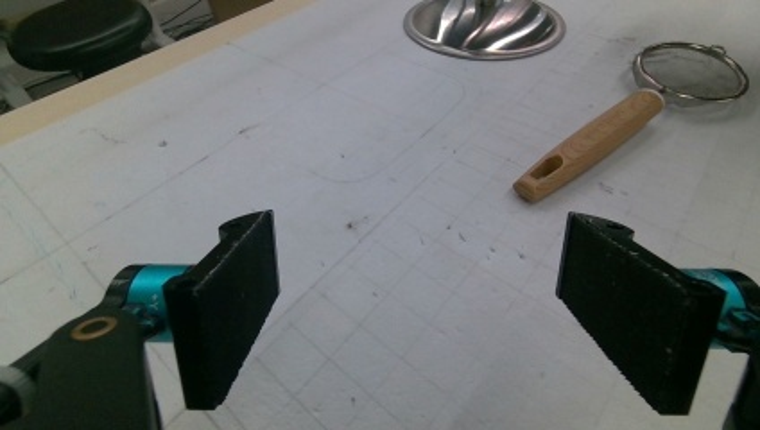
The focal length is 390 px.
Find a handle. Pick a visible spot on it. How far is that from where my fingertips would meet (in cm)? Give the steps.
Where the fingertips would meet: at (415, 237), depth ~ 11.2 cm
Handle: at (604, 133), depth ~ 22.7 cm
Forward = object depth - fingertip depth = 22.7 - 11.2 = 11.5 cm
Right of the fingertips ~ 12.3 cm
Down from the fingertips ~ -5.4 cm
Total distance = sqrt(forward**2 + right**2 + down**2) = sqrt(11.5**2 + 12.3**2 + (-5.4)**2) = 17.7 cm
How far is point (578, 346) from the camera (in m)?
0.160
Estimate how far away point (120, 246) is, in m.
0.206
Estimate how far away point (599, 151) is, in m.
0.224
